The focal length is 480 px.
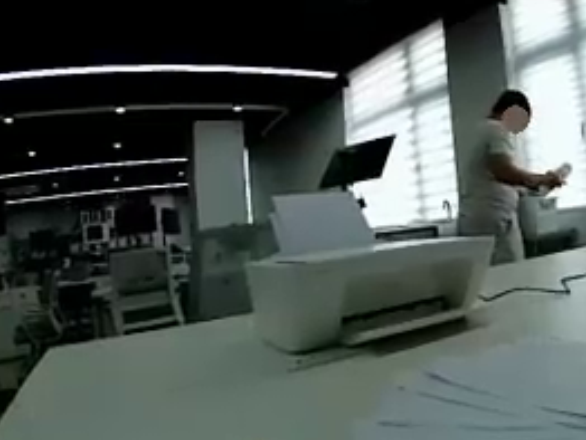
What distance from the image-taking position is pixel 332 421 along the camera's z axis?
1.445ft

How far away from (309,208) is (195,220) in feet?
16.45

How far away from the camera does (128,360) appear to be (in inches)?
33.02

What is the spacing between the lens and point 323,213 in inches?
42.75

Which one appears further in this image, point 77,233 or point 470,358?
point 77,233

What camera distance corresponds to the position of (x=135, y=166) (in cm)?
681.3

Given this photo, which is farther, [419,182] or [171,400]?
[419,182]

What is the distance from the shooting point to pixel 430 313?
835mm

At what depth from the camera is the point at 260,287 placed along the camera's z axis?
81.9 centimetres

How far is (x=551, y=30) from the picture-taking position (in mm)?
2684

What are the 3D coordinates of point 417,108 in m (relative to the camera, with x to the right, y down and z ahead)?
(1.074, -1.011, 4.054)

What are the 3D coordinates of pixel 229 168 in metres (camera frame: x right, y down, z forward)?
(-0.855, -0.652, 6.107)

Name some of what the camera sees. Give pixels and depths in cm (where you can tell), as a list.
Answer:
- person (504, 168)
- white printer (370, 291): 78.3 cm

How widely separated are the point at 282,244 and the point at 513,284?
0.61m

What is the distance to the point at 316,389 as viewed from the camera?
0.55m

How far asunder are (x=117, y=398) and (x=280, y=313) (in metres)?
0.30

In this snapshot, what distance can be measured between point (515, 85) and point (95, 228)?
19.314ft

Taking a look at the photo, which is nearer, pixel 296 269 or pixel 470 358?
pixel 470 358
